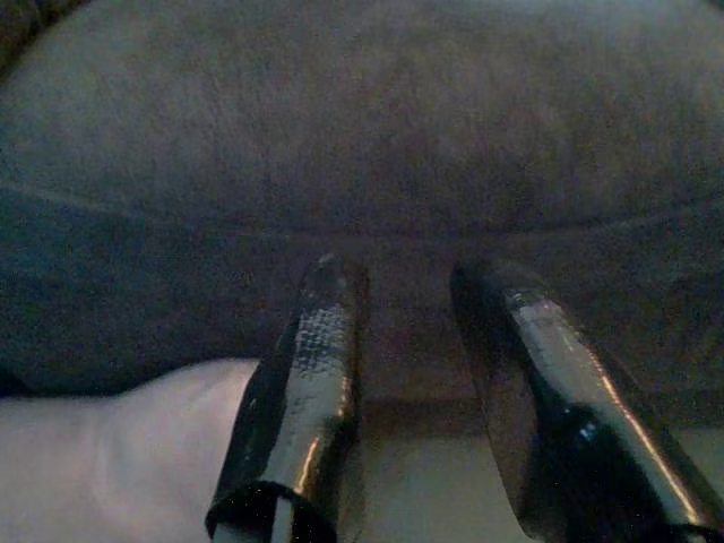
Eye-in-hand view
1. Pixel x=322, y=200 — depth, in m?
About 0.221 meters.
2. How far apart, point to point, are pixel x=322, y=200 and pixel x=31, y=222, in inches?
Close to 5.5 inches.
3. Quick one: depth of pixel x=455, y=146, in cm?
Around 22.5 centimeters.
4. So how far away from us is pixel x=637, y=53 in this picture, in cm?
25.7 centimeters from the camera.
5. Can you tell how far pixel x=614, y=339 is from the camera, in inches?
About 10.8 inches from the camera.
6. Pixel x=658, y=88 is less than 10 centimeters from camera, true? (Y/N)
N
